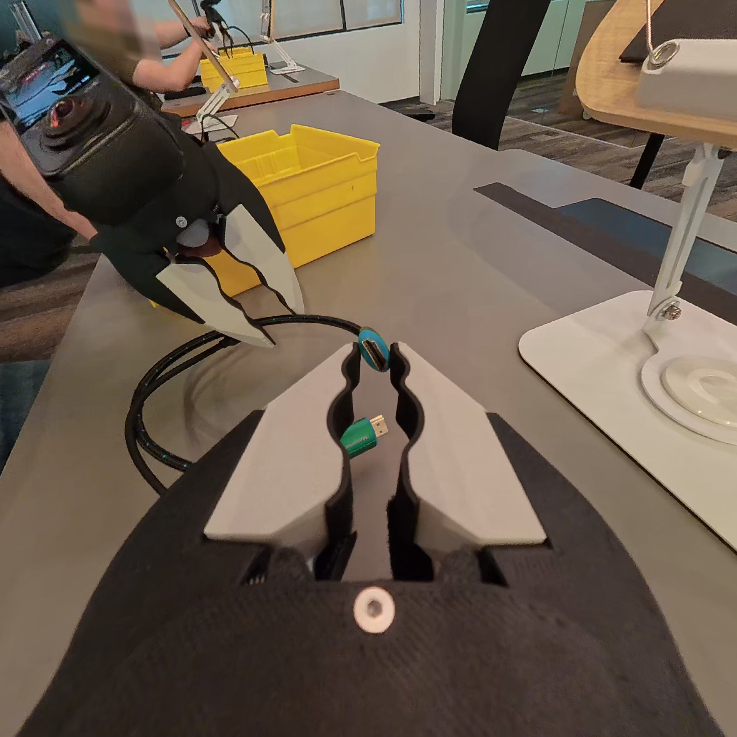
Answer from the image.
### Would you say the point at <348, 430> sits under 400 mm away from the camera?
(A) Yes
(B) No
(A) Yes

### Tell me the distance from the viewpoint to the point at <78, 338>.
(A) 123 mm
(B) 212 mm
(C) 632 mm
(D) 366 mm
(D) 366 mm

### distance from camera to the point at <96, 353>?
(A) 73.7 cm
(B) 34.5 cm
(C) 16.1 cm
(B) 34.5 cm

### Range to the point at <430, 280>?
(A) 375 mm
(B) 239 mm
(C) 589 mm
(A) 375 mm

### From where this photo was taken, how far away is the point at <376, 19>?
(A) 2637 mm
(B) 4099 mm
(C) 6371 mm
(B) 4099 mm

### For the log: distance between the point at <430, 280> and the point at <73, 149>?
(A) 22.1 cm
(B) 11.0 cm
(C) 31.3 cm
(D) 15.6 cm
(C) 31.3 cm

